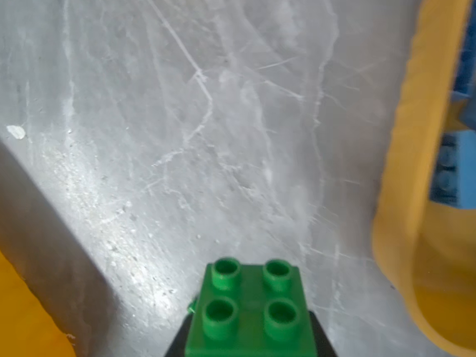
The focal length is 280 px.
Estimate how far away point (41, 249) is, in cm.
21.0
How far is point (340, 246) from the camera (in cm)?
21.6
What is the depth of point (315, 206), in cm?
21.4
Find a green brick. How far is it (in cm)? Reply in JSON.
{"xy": [249, 350], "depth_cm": 6.6}
